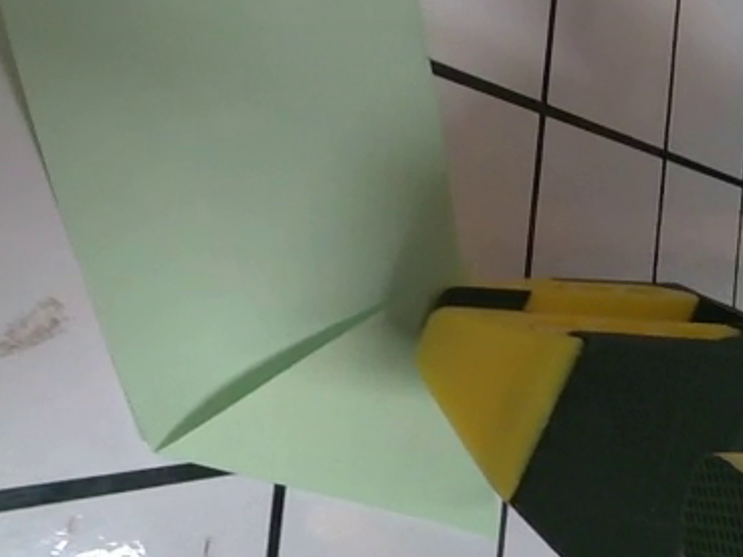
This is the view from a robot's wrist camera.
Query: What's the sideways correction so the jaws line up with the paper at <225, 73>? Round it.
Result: 2cm to the left or so.
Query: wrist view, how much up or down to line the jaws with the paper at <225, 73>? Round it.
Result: Should be 2cm up.
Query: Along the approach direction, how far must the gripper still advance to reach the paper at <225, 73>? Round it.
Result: Something like 9cm.
